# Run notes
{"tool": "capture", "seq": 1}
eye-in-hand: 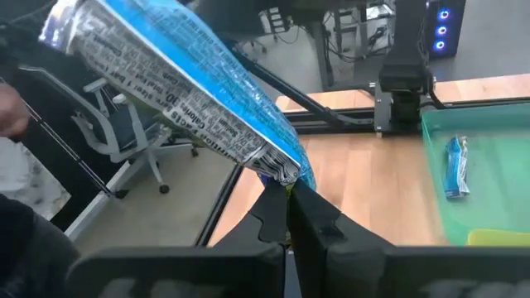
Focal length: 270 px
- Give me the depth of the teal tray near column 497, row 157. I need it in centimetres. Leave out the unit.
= 46.7
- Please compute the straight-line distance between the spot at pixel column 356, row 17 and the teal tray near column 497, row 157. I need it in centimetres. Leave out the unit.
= 255.3
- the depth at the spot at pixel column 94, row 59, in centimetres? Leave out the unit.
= 7.5
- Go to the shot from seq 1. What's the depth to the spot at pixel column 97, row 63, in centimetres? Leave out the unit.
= 7.6
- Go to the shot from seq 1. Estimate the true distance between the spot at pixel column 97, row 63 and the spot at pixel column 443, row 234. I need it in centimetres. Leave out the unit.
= 47.9
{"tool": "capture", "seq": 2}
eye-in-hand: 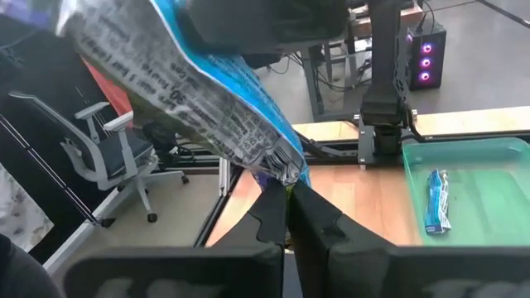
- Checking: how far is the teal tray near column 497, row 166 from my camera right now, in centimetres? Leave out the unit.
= 49.6
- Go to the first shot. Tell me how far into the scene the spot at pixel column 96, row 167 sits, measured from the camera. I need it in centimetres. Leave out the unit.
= 211.5
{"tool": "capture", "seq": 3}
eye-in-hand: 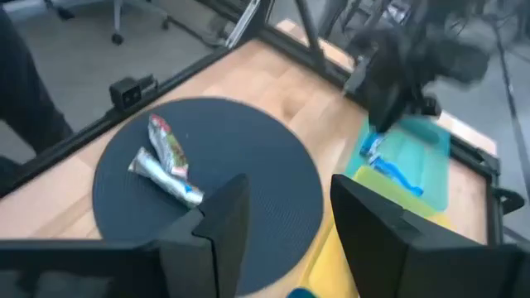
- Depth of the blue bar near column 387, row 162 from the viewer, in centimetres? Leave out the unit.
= 56.5
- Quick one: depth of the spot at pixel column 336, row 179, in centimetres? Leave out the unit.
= 10.0
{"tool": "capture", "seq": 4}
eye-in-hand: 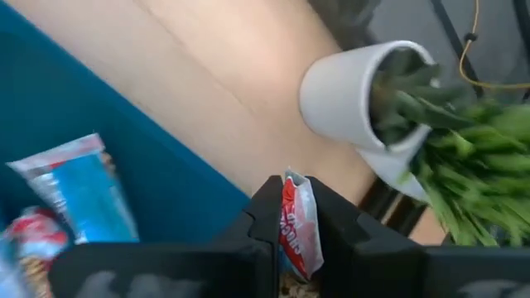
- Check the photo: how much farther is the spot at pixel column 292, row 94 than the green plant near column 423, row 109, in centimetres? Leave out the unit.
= 5.3
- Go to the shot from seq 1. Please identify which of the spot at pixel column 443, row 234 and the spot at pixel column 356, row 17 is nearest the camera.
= spot at pixel column 443, row 234
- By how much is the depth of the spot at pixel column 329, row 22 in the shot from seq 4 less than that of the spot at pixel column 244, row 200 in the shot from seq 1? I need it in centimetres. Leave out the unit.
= 34.0
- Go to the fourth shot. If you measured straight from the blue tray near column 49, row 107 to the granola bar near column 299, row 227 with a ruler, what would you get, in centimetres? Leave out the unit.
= 16.5
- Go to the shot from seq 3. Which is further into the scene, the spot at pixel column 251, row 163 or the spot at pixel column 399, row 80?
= spot at pixel column 251, row 163
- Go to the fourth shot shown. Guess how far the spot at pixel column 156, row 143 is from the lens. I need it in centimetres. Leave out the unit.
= 18.6
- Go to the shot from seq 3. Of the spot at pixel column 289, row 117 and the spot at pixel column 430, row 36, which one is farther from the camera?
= spot at pixel column 289, row 117
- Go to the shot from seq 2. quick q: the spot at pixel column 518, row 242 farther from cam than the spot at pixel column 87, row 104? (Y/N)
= N
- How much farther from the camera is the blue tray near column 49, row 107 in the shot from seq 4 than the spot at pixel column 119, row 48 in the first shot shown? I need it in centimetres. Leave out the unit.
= 8.1
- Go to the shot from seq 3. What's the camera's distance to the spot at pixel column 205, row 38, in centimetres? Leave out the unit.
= 211.5
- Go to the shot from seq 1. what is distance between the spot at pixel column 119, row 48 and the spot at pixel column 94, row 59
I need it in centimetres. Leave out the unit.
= 0.8
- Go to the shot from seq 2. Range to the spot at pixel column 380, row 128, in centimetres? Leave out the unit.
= 55.9
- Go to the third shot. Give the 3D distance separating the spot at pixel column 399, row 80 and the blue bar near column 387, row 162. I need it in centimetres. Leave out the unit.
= 27.3
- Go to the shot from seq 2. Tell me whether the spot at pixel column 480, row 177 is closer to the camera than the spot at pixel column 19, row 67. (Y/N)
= Y
